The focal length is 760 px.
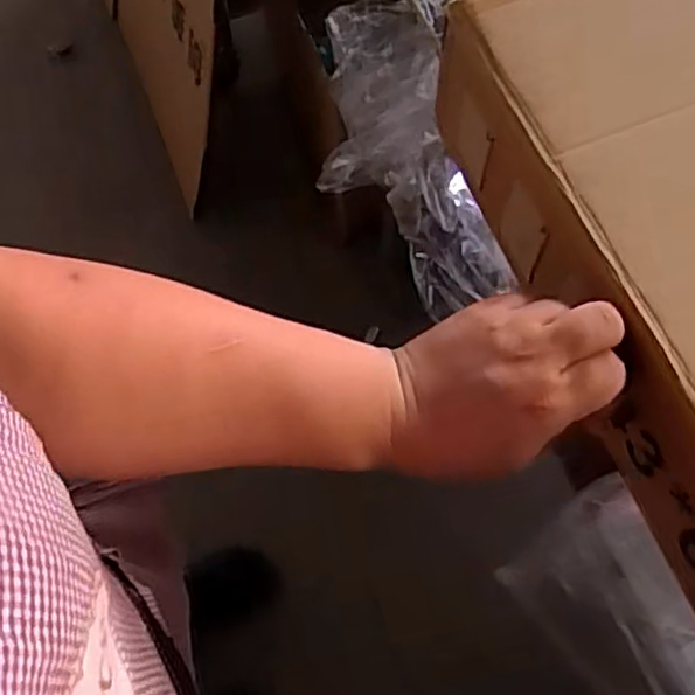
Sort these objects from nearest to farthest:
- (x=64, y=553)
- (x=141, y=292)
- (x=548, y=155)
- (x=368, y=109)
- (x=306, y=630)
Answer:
(x=64, y=553) → (x=141, y=292) → (x=548, y=155) → (x=368, y=109) → (x=306, y=630)

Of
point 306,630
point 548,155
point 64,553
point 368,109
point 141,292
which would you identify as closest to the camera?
point 64,553

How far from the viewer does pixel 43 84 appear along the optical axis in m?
1.755

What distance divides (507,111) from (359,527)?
0.868 metres

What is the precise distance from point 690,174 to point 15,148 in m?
1.859

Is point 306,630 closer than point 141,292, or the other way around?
point 141,292

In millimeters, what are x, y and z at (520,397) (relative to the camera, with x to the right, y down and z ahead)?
(81, 22, 362)

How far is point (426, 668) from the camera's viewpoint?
1.094 meters

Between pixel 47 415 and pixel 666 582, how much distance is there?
0.726 metres

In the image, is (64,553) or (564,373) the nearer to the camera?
(64,553)

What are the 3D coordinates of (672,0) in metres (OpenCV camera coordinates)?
(0.195, -0.208, 0.438)

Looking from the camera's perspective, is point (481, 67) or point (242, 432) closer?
point (242, 432)

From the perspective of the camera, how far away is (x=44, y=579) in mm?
246

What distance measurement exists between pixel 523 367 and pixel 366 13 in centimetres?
56.0

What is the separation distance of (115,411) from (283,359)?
0.082 meters

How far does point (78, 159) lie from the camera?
1922 millimetres

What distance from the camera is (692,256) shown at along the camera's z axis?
1.258ft

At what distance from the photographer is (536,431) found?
1.194 feet

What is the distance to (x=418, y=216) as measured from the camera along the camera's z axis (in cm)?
105.1

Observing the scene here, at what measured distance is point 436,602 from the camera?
3.672 feet

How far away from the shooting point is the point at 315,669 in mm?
1141

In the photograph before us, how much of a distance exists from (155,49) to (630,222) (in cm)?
159.6

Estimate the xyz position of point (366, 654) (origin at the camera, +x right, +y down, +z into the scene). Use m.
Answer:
(0.026, 0.428, 1.128)
